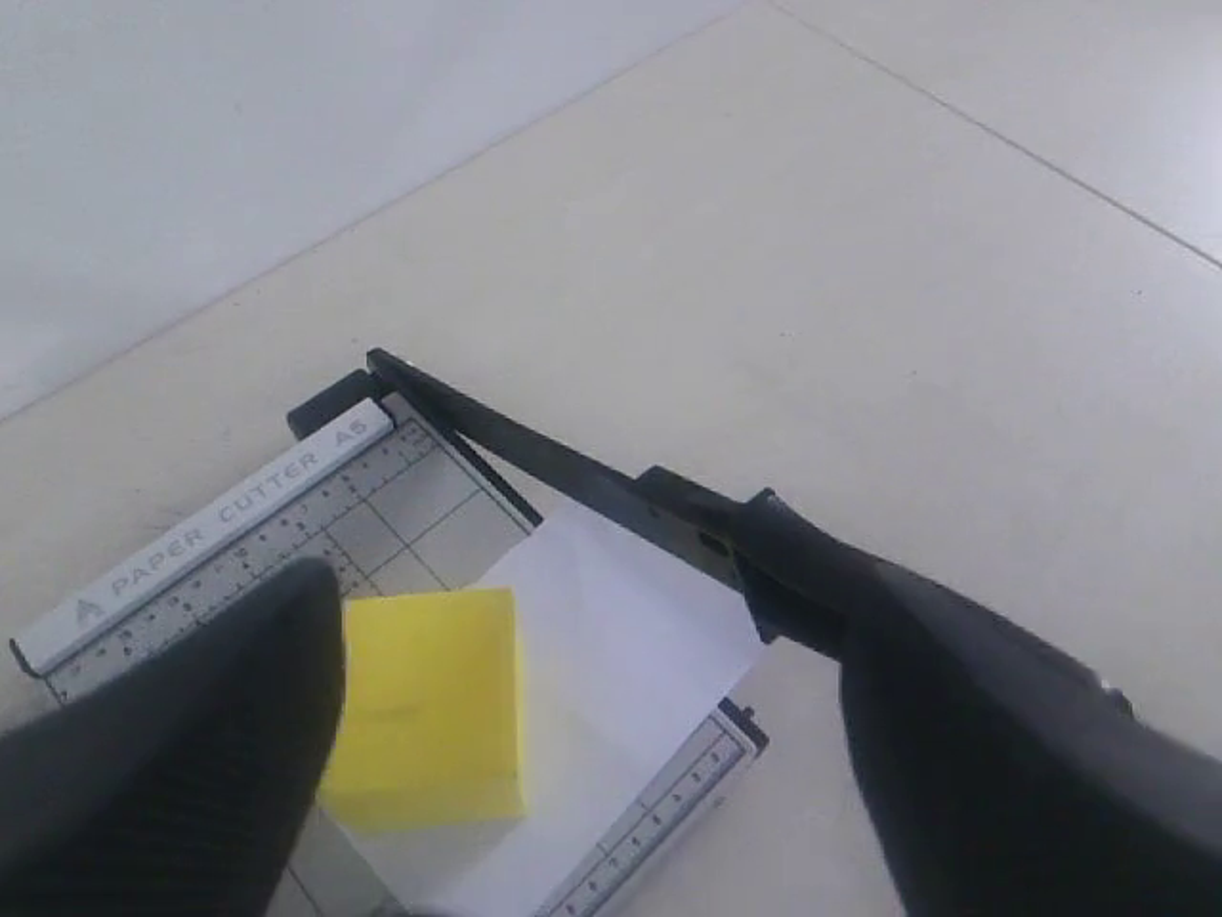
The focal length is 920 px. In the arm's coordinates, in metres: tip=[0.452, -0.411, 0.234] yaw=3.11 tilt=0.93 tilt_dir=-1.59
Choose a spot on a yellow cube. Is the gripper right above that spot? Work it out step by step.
Yellow cube: at (426, 753)
Going straight down, the gripper lands at: (587, 868)
Offset right in the image ≈ -0.049 m
Offset up in the image ≈ 0.023 m
Image right, in the arm's axes = (cos(yaw), sin(yaw)) = (cos(3.11), sin(3.11)) = (-1.000, 0.032)
Image up, in the arm's axes = (-sin(yaw), cos(yaw)) = (-0.032, -1.000)
Move = offset right × image right + offset up × image up = -0.049 × (-1.000, 0.032) + 0.023 × (-0.032, -1.000) = (0.048, -0.025) m
New position = tip + move = (0.452, -0.411) + (0.048, -0.025) = (0.500, -0.436) m
Length of the move = √(0.048² + (-0.025)²) = 0.054 m
Lined up (within 0.02 m)? 0.054 ≥ 0.02, so no
